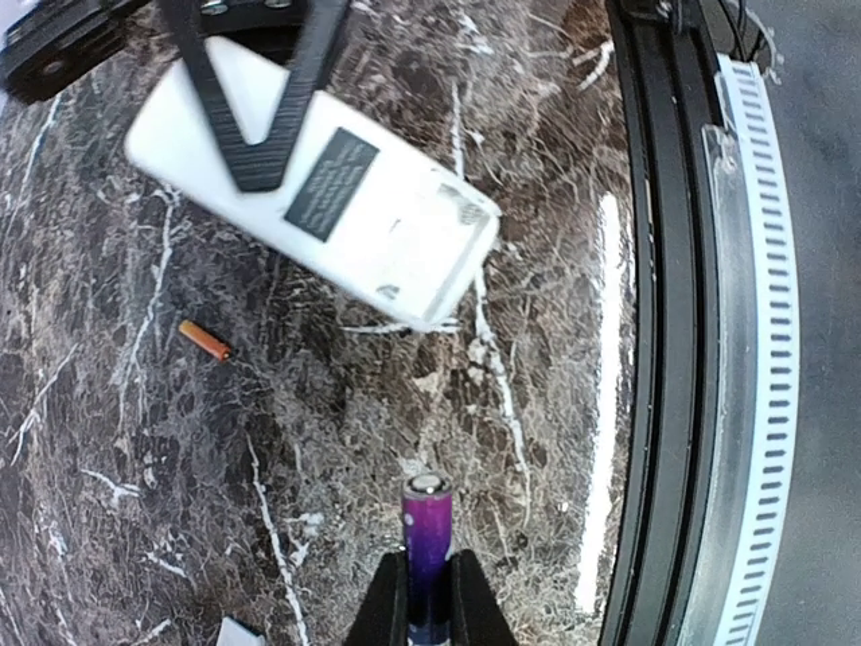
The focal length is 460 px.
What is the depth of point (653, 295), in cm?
26.0
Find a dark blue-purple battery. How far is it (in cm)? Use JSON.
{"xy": [428, 490], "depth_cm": 8.3}
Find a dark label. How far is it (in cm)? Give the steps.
Pixel: (339, 171)
Edges: (311, 172), (352, 196)
Size in pixels = sqrt((352 - 311)^2 + (196 - 172)^2) = 48 px
Real size: about 1.6 cm
Distance = focal length * real size / size in pixels = 460 * 1.6 / 48 = 15.3 cm
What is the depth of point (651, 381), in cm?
25.5
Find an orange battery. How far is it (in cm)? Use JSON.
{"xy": [190, 330], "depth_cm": 29.1}
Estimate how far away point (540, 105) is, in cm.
28.2
